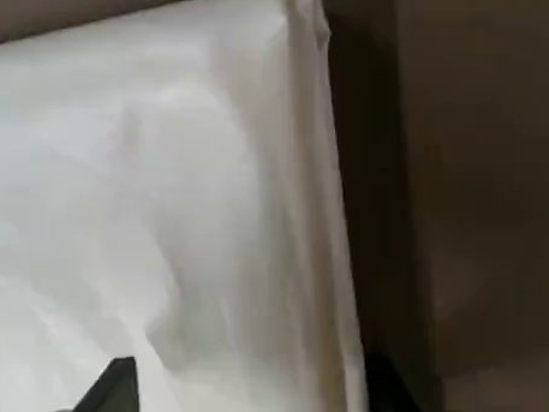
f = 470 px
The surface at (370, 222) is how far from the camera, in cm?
The surface at (370, 222) sits about 12.9 cm away.
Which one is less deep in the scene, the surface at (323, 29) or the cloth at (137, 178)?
the surface at (323, 29)
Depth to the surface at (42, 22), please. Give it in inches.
The surface at (42, 22) sits about 5.3 in away.
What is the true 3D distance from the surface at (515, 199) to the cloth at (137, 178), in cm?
The distance is about 10.1 cm.
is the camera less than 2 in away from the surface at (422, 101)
no
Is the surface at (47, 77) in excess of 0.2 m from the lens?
no
